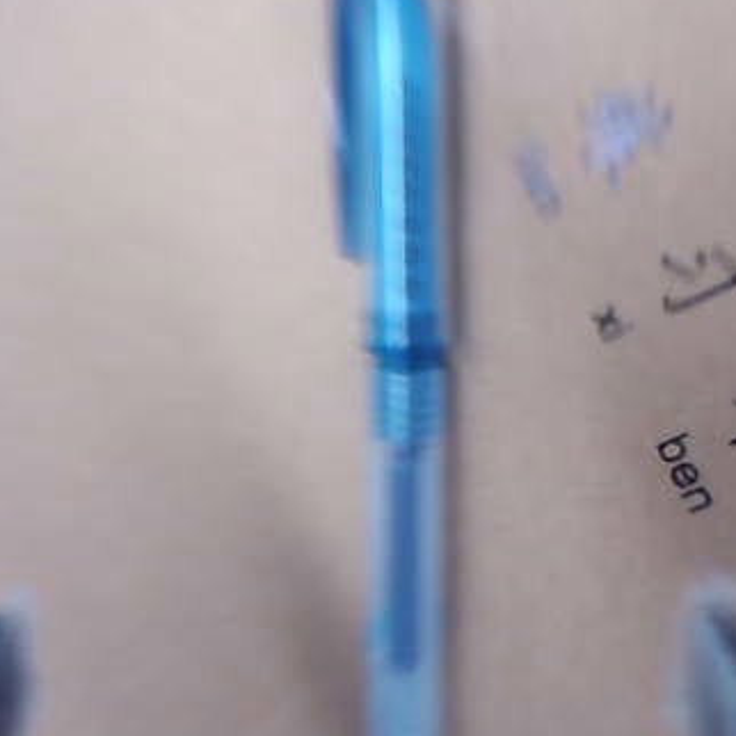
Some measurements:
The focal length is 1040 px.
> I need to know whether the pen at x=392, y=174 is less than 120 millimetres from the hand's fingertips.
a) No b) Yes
b
